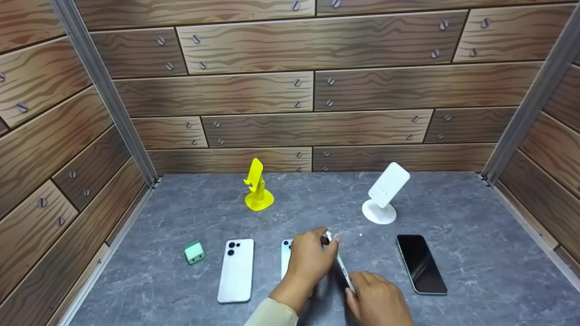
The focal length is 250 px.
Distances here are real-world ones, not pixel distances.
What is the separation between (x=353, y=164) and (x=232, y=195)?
426 mm

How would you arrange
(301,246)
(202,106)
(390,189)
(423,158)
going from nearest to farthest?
(301,246) < (390,189) < (202,106) < (423,158)

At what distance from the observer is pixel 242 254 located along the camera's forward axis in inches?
24.89

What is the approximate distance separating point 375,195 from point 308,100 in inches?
13.07

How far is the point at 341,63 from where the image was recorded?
2.134 ft

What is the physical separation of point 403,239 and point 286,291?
0.37 meters

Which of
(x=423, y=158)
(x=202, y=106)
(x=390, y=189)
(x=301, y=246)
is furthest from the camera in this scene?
(x=423, y=158)

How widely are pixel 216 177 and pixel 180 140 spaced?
17.7 centimetres

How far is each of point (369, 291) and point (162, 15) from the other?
2.464 ft

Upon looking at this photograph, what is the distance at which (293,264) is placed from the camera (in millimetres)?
479

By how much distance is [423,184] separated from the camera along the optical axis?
79.6 centimetres

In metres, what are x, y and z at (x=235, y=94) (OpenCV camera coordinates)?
(-0.133, -0.186, 0.719)

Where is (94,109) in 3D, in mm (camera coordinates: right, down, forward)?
(-526, -137, 694)

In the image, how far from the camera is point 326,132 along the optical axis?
780 millimetres

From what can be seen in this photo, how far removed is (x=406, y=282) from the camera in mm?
559

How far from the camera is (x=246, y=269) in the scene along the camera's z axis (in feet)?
1.97

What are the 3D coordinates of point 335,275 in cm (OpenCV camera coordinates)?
(12.8, 27.8, 57.9)

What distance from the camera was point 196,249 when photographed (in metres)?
0.64

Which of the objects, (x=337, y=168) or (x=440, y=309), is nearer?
(x=440, y=309)

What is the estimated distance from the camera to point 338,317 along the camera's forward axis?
0.51 meters

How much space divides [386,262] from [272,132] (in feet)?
1.58

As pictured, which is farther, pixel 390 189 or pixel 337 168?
pixel 337 168
